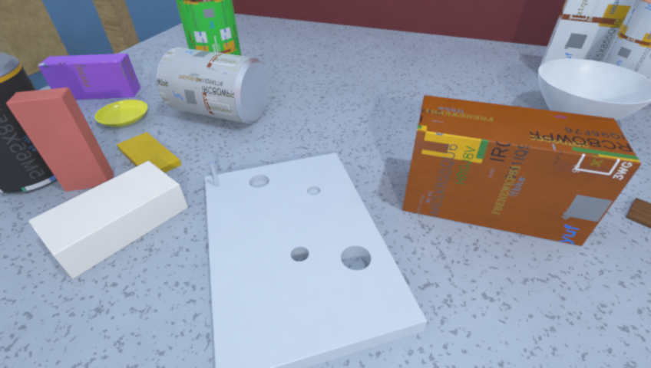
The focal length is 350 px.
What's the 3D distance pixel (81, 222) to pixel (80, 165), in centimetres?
8.2

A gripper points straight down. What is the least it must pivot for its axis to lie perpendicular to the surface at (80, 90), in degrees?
90

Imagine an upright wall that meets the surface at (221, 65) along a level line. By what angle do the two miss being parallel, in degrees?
66

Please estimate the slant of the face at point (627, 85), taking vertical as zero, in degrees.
28

